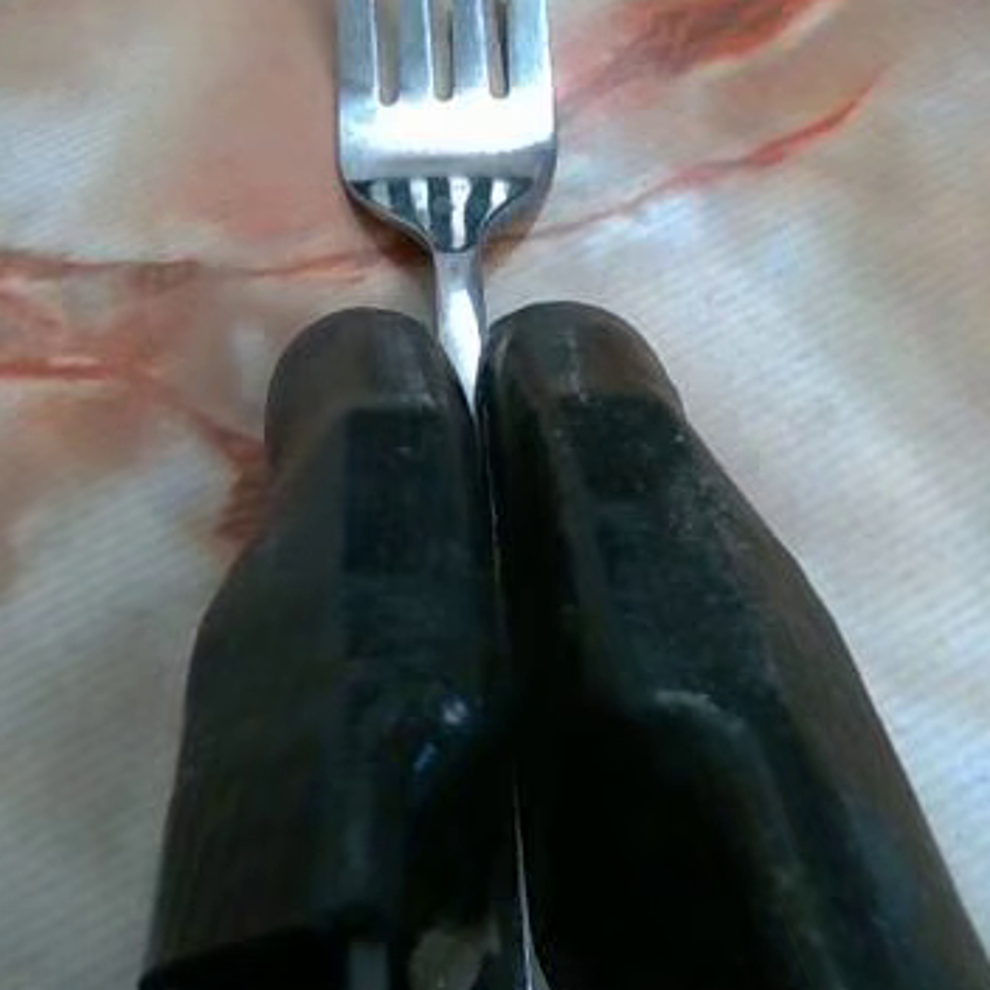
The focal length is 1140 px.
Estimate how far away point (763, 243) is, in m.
0.115
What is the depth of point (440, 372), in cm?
10.4
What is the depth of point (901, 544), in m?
0.098
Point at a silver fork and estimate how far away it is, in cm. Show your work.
Pixel: (448, 156)
Endpoints: (341, 90), (552, 90)
Size in the image = 552 - 341 = 211 px
Real size ~ 2.4 cm
Distance from the camera = focal length * real size / size in the image = 1140 * 2.4 / 211 = 13.0 cm
